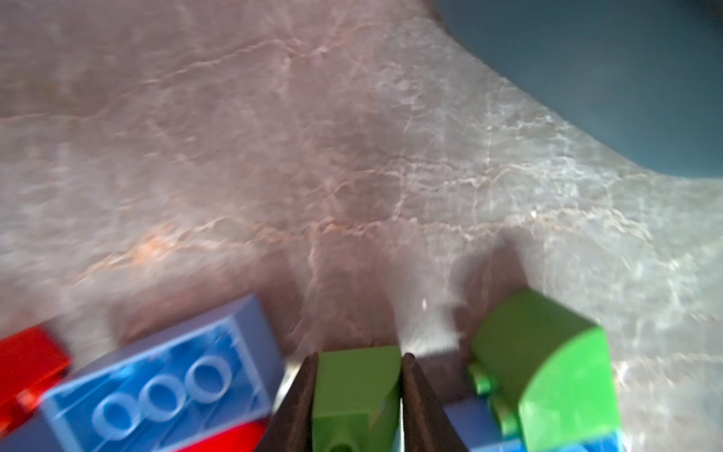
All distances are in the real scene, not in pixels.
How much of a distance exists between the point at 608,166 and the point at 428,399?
106mm

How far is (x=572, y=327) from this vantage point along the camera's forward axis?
7.7cm

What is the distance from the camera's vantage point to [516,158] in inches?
3.83

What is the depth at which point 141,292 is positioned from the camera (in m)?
0.100

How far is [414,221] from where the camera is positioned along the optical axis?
99 mm

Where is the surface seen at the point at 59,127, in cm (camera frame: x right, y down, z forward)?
(-11.0, -3.3, 9.3)

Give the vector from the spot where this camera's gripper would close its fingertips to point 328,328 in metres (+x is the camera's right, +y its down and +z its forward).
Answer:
(-0.012, -0.011, 0.009)

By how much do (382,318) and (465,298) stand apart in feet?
0.113

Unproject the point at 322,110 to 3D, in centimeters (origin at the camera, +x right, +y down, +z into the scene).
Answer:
(-1.4, -3.9, 9.4)

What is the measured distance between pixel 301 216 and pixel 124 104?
74 millimetres

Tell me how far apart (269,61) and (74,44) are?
2.72 inches

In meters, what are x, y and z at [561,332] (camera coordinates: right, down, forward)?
(0.062, 0.031, 0.077)

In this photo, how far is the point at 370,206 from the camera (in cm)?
9.8

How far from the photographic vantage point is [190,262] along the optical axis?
3.90 inches

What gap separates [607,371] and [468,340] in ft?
0.136

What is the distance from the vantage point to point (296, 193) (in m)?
0.097

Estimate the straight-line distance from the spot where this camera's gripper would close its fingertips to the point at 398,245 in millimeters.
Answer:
46

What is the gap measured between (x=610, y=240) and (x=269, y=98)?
0.469 feet

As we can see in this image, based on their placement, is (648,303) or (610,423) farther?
(648,303)

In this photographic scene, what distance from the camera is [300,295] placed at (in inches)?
3.98

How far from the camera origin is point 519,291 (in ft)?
0.336

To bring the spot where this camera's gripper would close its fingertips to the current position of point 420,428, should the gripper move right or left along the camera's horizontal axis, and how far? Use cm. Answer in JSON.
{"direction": "right", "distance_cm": 1.7}

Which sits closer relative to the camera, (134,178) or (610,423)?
(610,423)

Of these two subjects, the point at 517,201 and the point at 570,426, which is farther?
the point at 517,201
